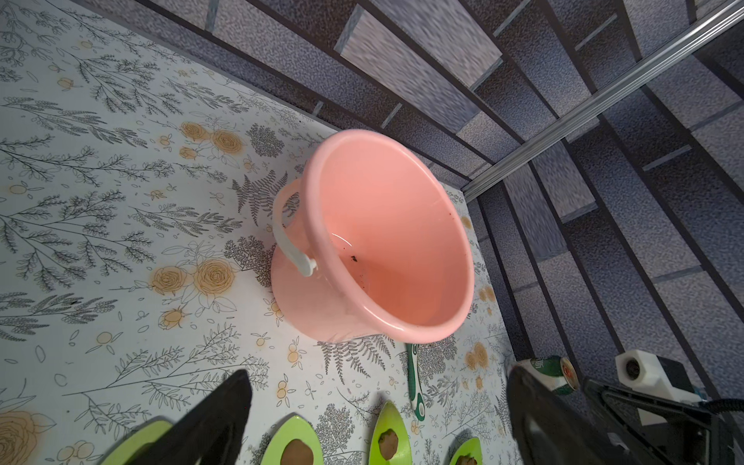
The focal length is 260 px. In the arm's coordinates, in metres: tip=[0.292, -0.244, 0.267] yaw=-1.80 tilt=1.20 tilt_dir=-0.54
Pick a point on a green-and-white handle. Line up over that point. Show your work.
Green-and-white handle: pixel (412, 352)
Where the gripper would land: (219, 412)
Offset right in the image ≈ 0.254 m
Offset up in the image ≈ 0.081 m
Image right, in the arm's axes = (cos(yaw), sin(yaw)) = (cos(-1.80), sin(-1.80)) = (-0.227, -0.974)
Image up, in the arm's axes = (-sin(yaw), cos(yaw)) = (0.974, -0.227)
Move = offset right × image right + offset up × image up = 0.254 × (-0.227, -0.974) + 0.081 × (0.974, -0.227) = (0.021, -0.266) m
New position = tip + move = (0.292, -0.244) + (0.021, -0.266) = (0.313, -0.510) m
Distance to move = √(0.021² + (-0.266)²) = 0.267 m
Lined up to begin with (within 0.02 m)? 0.267 ≥ 0.02, so no
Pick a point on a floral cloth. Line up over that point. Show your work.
Floral cloth: pixel (151, 157)
Where the gripper would land: (219, 412)
Offset right in the image ≈ -0.152 m
Offset up in the image ≈ 0.237 m
Image right, in the arm's axes = (cos(yaw), sin(yaw)) = (cos(-1.80), sin(-1.80)) = (-0.227, -0.974)
Image up, in the arm's axes = (-sin(yaw), cos(yaw)) = (0.974, -0.227)
Move = offset right × image right + offset up × image up = -0.152 × (-0.227, -0.974) + 0.237 × (0.974, -0.227) = (0.265, 0.094) m
New position = tip + move = (0.292, -0.244) + (0.265, 0.094) = (0.557, -0.150) m
Distance to move = √(0.265² + 0.094²) = 0.281 m
Lined up to begin with (within 0.02 m)? 0.281 ≥ 0.02, so no
